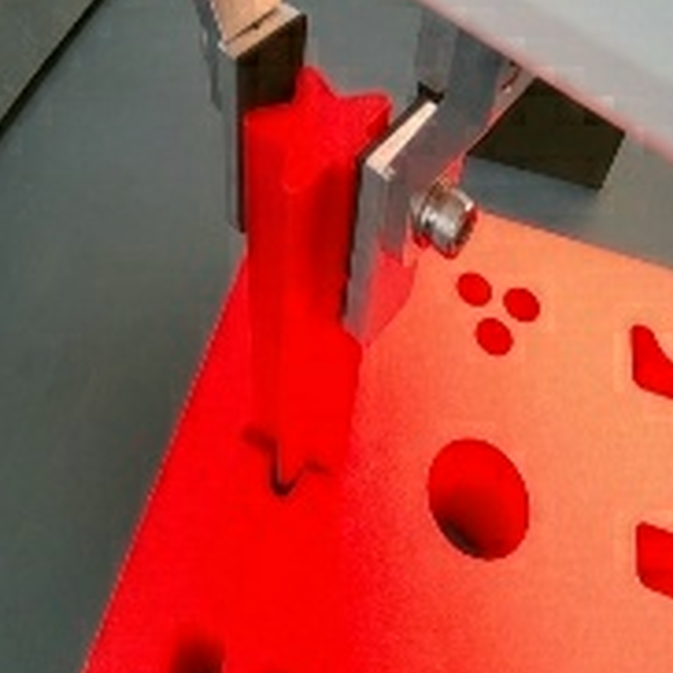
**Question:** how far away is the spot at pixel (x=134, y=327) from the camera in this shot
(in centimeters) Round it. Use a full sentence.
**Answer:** The estimated depth of the spot at pixel (x=134, y=327) from the camera is 29 cm.

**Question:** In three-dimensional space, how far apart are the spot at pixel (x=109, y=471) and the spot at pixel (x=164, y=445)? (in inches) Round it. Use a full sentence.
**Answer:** In the real scene, the spot at pixel (x=109, y=471) and the spot at pixel (x=164, y=445) are separated by 1 in, point to point.

